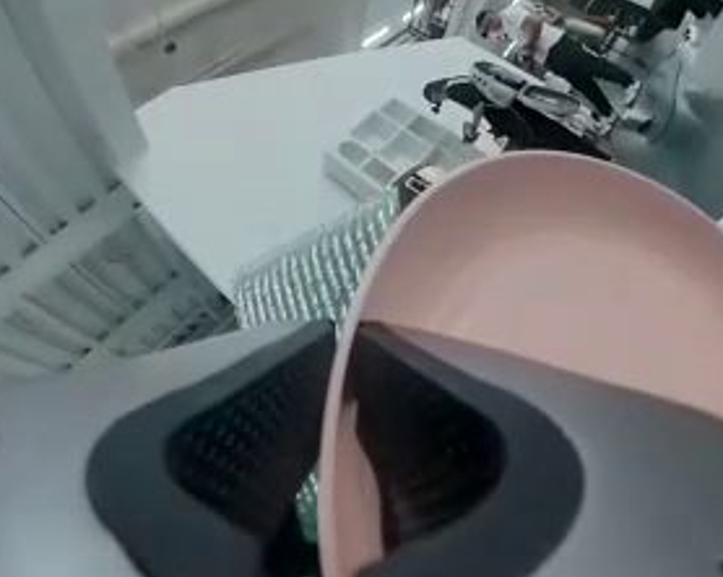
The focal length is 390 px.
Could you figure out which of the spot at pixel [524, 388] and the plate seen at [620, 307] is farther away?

Of the spot at pixel [524, 388] and the plate seen at [620, 307], the one farther from the camera is the plate seen at [620, 307].

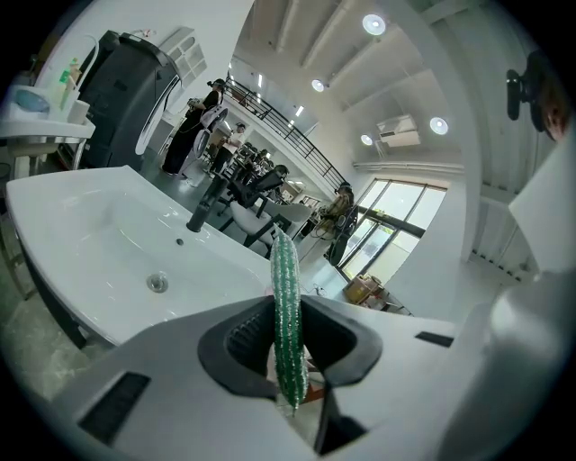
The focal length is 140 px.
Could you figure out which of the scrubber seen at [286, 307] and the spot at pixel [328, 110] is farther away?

Of the scrubber seen at [286, 307] and the spot at pixel [328, 110], the one farther from the camera is the spot at pixel [328, 110].

